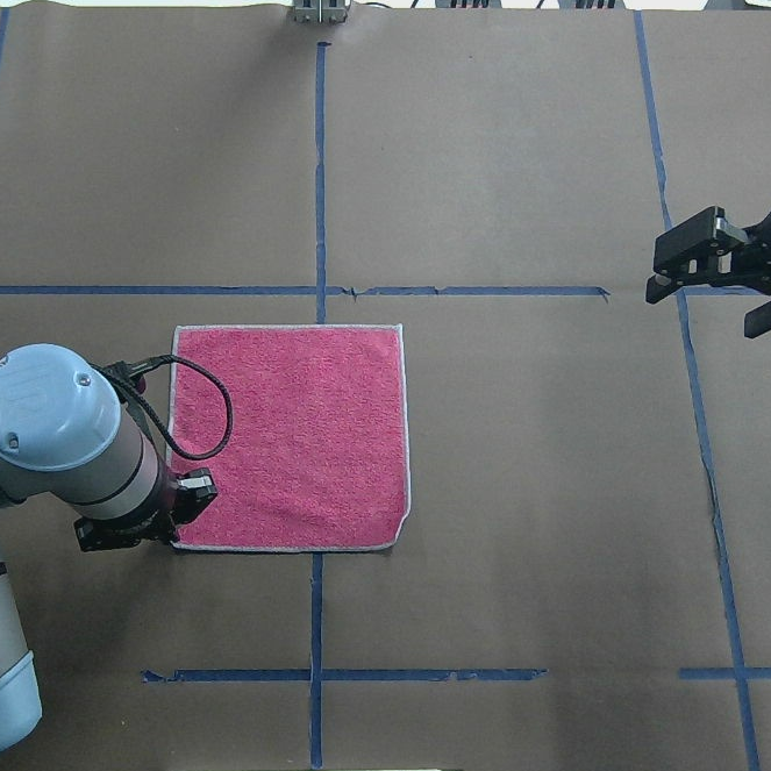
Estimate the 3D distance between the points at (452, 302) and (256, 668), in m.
0.43
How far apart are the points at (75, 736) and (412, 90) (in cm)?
79.6
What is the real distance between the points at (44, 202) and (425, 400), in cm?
49.0
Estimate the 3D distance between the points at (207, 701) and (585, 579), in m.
0.38
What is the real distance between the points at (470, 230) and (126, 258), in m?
0.39
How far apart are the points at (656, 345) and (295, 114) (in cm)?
49.7
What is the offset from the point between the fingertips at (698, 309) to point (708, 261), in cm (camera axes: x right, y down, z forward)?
-2.2, -2.9, -6.6
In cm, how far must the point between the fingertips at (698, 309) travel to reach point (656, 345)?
22.7
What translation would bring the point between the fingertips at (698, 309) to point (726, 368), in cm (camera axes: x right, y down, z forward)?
11.9, 4.2, 20.2
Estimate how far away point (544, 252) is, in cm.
91.6
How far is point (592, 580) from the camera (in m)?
0.79
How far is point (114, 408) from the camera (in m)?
0.52
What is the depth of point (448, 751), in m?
0.73
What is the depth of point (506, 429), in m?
0.84
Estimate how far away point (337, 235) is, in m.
0.92
